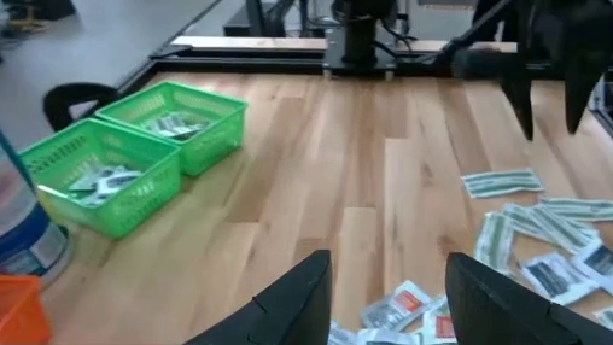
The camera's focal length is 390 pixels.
If you stood in front of the camera looking at it, would the orange bin located at (x=10, y=321) be on your right?
yes
If the gripper moved right, as seen from its wrist camera, would that carry it toward the green-and-white strip packet located at (x=589, y=210)?
yes
Looking at this photo directly, which side of the picture is the orange bin located at (x=10, y=321) on, right or left?
left
